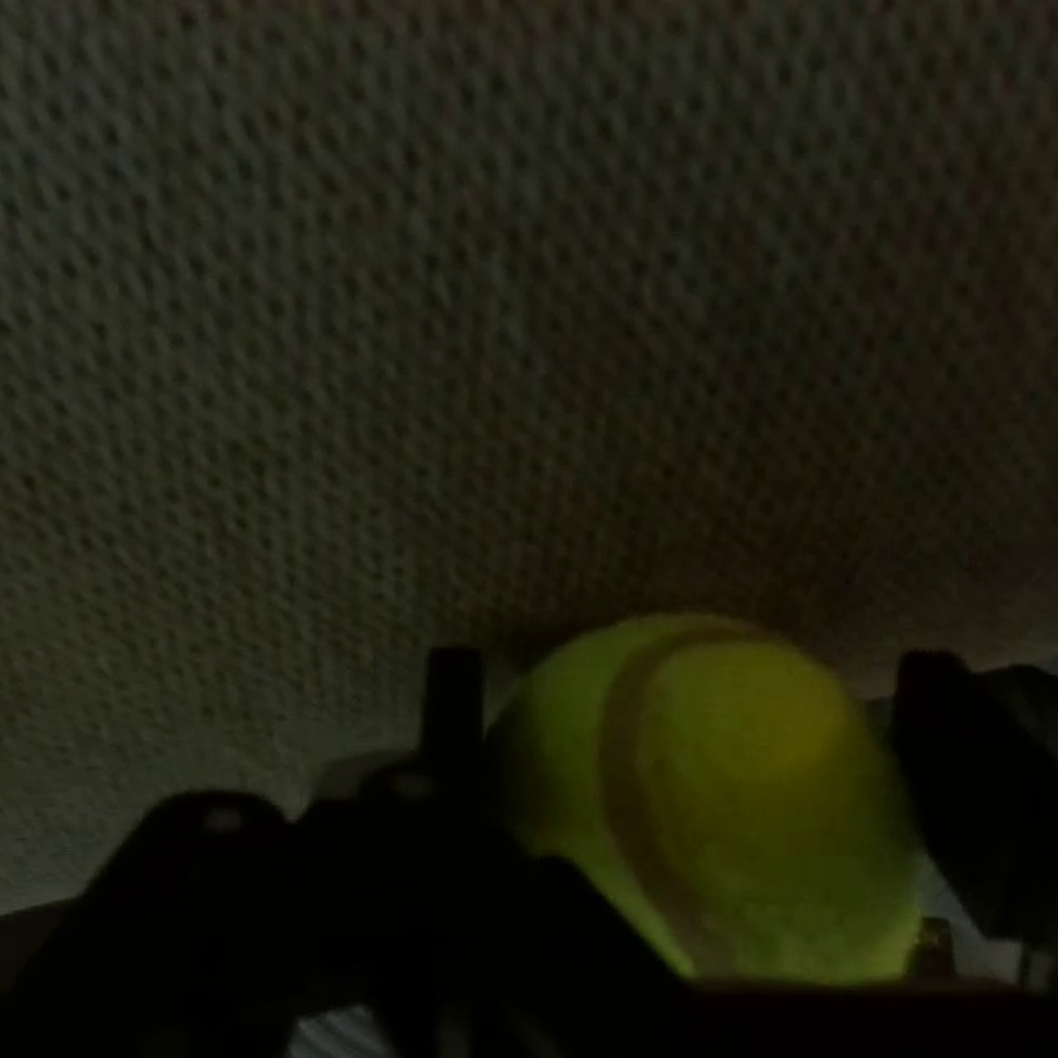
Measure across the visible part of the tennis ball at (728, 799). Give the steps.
Actual size: about 5.8 cm
Opposite edges: (552, 654), (912, 952)
Size in pixels = sqrt((912 - 552)^2 + (952 - 654)^2) = 467 px
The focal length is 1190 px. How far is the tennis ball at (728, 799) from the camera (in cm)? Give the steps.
Distance = focal length * actual size / size in pixels = 1190 * 5.8 / 467 = 14.8 cm
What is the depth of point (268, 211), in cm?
12.4
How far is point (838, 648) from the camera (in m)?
0.19
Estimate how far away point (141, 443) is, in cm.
14.0
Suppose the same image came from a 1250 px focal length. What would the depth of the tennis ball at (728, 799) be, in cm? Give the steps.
Distance = focal length * actual size / size in pixels = 1250 * 5.8 / 467 = 15.5 cm
